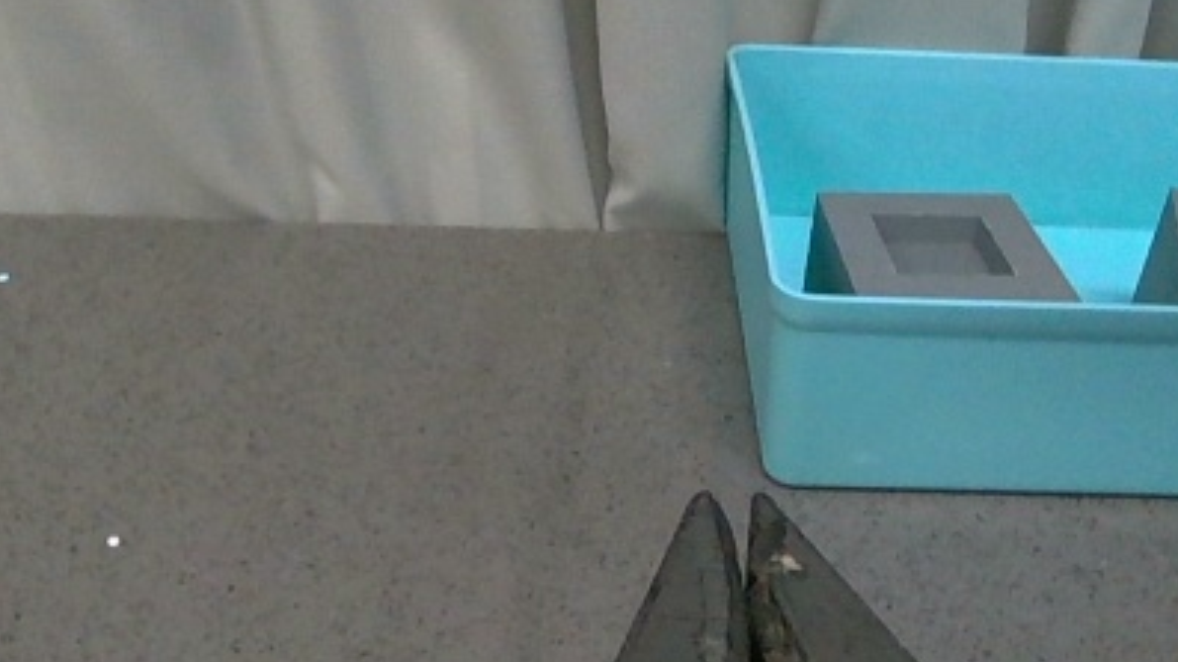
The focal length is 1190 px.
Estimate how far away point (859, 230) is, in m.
0.500
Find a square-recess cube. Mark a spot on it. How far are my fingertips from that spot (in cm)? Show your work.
Where the fingertips would meet: pixel (720, 530), depth ≈ 10.2 cm
Square-recess cube: pixel (882, 244), depth ≈ 49.1 cm
Forward = object depth − fingertip depth = 49.1 − 10.2 = 38.9 cm
Right of the fingertips ≈ 10.7 cm
Down from the fingertips ≈ -4.7 cm
Straight-line distance = √(forward² + right² + down²) = √(38.9² + 10.7² + (-4.7)²) = 40.6 cm
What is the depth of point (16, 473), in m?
0.483
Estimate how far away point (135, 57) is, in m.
0.595
